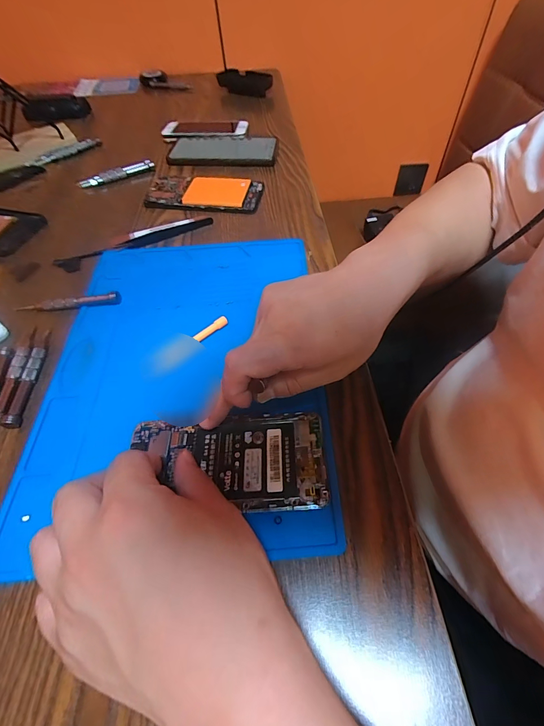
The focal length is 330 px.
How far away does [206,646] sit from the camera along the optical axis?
129mm

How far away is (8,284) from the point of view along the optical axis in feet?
1.264

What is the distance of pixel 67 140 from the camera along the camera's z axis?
0.568 m

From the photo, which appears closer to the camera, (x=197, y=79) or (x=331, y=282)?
(x=331, y=282)

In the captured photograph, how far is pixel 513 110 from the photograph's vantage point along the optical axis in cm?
73.6

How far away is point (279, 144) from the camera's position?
538 millimetres

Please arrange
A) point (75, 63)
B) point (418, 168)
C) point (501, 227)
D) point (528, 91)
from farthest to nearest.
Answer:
point (418, 168) > point (75, 63) > point (528, 91) > point (501, 227)

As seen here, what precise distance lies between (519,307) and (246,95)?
0.683 metres

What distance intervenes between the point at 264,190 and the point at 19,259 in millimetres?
306

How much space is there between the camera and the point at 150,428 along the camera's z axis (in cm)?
25.9

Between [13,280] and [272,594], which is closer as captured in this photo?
[272,594]

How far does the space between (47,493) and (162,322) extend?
16.8 cm

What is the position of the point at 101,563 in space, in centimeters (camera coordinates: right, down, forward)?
(-7.1, 8.5, 14.4)

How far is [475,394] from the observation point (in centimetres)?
30.4

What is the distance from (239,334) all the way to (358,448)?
0.497 ft

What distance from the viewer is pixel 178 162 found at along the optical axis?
0.517 meters

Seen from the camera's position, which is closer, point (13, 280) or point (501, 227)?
point (501, 227)

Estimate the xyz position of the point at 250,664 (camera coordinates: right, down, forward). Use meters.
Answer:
(-0.008, 0.115, 0.125)

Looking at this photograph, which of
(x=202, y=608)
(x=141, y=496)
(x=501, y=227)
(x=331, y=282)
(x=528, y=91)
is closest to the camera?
(x=202, y=608)

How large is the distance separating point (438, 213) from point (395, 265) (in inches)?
3.69

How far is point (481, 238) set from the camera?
316 millimetres

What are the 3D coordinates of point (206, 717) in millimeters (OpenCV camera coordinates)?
(-23, 129, 121)

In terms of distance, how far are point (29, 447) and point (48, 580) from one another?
131mm
